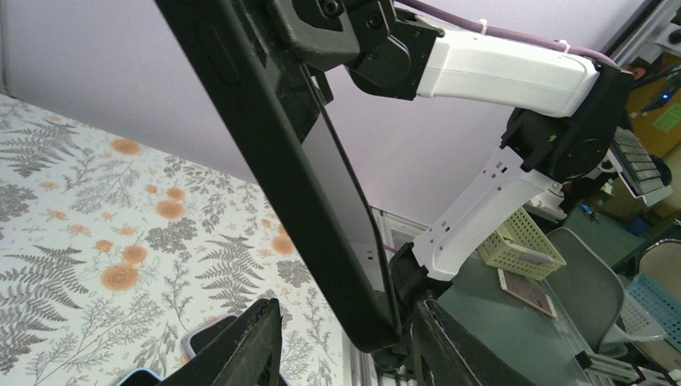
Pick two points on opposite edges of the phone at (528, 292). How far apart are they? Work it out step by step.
Real span: about 15.8 cm
Edge pixels: (498, 275), (553, 307)
Apparent span = sqrt((553 - 498)^2 + (307 - 275)^2) = 64 px
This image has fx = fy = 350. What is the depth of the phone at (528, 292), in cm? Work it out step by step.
Distance from the camera = focal length * real span / apparent span = 350 * 15.8 / 64 = 86.4 cm
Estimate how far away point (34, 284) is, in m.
0.394
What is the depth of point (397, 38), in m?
0.255
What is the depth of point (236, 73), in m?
0.078
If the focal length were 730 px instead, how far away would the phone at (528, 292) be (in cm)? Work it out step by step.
Distance from the camera = focal length * real span / apparent span = 730 * 15.8 / 64 = 180.2 cm
